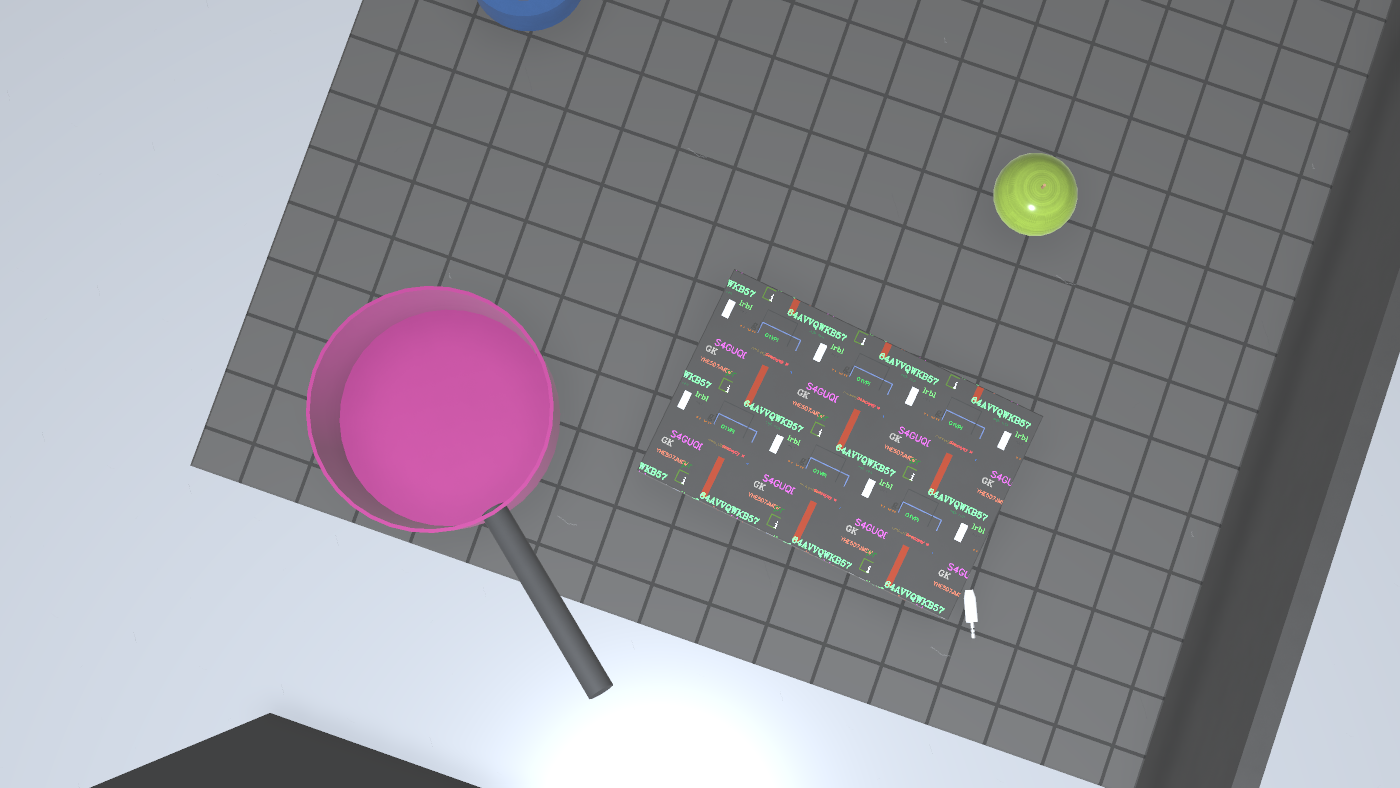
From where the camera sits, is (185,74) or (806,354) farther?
(185,74)

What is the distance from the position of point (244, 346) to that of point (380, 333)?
0.394ft

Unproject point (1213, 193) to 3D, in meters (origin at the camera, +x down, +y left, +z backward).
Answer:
(-0.176, -0.450, -1.642)

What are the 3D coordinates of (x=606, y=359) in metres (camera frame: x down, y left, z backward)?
(-0.030, 0.081, -1.630)

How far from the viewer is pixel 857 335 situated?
62.18 inches

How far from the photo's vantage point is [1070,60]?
1650 millimetres

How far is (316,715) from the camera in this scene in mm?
2417

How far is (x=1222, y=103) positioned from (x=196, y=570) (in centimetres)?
144.5

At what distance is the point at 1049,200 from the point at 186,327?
1309 millimetres

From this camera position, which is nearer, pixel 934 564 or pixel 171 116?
pixel 934 564

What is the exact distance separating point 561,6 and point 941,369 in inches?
17.77

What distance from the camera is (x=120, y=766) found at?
2.412m

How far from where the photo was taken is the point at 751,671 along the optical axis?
2.422 meters

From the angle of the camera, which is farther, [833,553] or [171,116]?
[171,116]

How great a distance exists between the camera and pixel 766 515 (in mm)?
1568

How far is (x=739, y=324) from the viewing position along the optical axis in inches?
62.20

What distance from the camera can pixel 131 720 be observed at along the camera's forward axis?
2416 millimetres
